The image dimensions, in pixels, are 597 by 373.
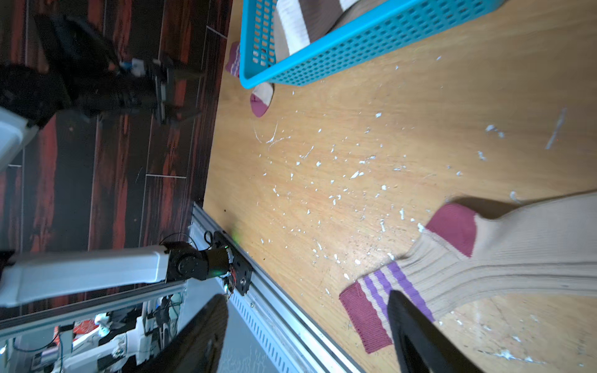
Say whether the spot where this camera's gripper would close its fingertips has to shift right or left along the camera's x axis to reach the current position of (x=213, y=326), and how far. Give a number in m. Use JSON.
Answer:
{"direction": "left", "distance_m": 0.034}

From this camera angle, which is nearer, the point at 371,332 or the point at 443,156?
the point at 443,156

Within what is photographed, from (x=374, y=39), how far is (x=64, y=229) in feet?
2.591

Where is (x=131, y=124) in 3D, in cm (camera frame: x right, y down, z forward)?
(-46.0, -15.4, 56.9)

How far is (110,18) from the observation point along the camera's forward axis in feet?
1.656

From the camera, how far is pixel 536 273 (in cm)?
17.3

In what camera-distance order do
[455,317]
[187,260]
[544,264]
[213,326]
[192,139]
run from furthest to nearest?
[192,139] > [187,260] > [455,317] > [544,264] > [213,326]

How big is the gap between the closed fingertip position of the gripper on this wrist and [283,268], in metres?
0.311

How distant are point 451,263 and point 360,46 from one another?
0.243m

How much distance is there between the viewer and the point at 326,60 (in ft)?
0.888

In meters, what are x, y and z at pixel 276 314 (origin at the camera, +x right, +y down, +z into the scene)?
(-0.043, 0.229, 0.397)

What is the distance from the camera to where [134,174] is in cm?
60.1

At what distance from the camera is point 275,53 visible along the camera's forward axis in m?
0.344

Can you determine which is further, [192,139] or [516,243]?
[192,139]

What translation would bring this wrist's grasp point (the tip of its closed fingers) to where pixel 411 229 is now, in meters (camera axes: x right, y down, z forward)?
(0.129, -0.003, 0.147)

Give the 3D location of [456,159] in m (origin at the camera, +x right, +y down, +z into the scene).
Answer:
(0.161, -0.025, 0.215)

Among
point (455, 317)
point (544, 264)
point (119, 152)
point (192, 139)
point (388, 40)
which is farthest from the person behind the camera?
point (192, 139)

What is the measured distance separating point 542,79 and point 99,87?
0.514 metres

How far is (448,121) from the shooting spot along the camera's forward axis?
22.2cm

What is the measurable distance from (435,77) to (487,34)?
5.0 centimetres

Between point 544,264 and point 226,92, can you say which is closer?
point 544,264

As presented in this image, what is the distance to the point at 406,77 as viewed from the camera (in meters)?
0.254

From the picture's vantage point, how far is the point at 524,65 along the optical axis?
0.605ft

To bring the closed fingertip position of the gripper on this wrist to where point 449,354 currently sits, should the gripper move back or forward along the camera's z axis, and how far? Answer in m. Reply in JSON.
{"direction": "back", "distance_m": 0.033}

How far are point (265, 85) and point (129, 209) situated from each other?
531 mm

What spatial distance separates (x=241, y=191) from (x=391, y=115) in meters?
0.369

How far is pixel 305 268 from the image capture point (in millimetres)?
353
